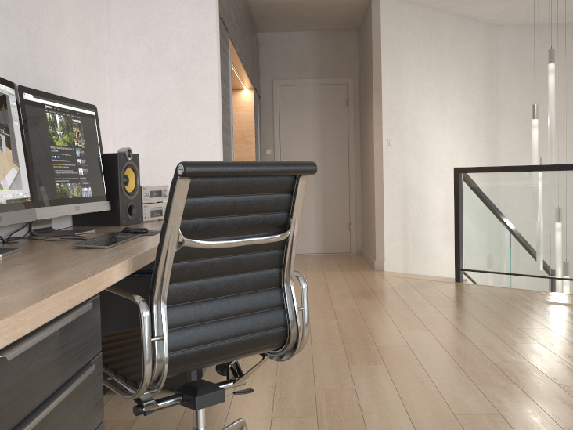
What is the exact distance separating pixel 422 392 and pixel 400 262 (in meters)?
4.08

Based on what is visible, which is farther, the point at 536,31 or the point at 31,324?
the point at 536,31

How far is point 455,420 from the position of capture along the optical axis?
267cm

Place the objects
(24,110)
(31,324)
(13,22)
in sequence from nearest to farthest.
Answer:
(31,324)
(24,110)
(13,22)

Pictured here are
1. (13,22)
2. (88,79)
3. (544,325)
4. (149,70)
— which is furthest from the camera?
(544,325)

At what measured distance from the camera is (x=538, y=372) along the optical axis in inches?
130

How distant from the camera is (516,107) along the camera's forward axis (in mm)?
8359

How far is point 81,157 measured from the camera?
9.19 ft

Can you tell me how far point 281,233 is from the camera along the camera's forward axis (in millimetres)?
2003

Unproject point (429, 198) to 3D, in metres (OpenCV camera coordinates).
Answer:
(1.52, -0.17, 7.40)

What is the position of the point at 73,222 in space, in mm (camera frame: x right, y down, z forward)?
(-976, 32, 3171)

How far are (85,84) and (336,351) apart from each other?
190 cm

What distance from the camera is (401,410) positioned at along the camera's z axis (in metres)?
2.81

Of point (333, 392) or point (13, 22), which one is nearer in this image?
point (13, 22)

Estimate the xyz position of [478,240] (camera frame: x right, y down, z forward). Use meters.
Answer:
(1.64, 0.22, 5.93)

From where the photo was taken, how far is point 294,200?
1.97 m

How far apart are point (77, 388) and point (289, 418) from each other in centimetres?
153

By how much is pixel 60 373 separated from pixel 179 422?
1.56 metres

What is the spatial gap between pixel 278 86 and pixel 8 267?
6.96 metres

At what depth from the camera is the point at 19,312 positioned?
1.08m

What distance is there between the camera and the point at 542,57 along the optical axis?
8.32 metres

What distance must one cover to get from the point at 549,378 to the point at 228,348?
6.26 ft
